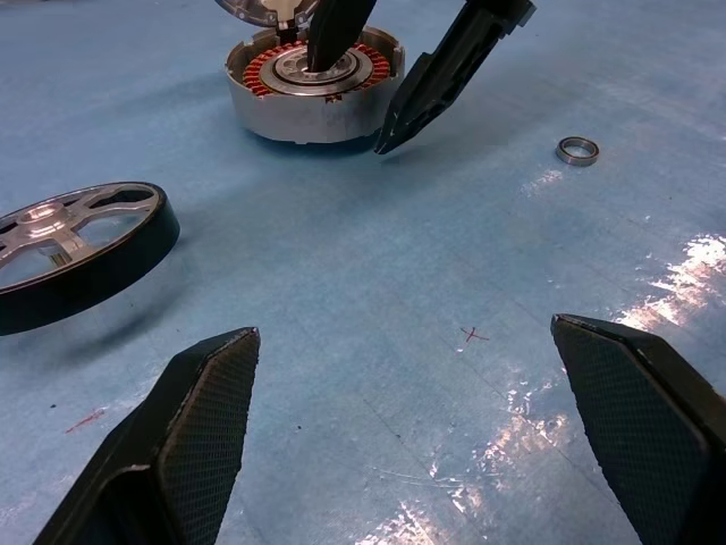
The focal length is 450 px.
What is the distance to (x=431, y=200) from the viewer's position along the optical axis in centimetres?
21.4

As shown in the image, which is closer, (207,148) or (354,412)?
(354,412)

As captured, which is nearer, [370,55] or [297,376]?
[297,376]

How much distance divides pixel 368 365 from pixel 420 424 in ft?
0.091

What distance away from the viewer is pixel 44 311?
0.146m

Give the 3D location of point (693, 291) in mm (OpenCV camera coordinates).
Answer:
(134, 6, 180)

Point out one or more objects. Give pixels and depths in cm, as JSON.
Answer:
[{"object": "motor housing", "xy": [313, 85], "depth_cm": 22.9}]

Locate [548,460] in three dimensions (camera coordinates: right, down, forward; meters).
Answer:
(0.058, 0.058, 0.139)

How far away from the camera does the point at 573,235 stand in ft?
0.653

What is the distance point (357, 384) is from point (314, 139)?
0.445ft

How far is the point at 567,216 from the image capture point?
20.7 cm

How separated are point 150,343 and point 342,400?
0.253 feet

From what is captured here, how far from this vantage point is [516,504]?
13.1cm

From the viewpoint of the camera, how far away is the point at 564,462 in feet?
0.455

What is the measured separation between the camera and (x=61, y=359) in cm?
16.4

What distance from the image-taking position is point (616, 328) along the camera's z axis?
0.283 feet

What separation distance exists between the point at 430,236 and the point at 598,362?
0.119m

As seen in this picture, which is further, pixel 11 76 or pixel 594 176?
pixel 11 76
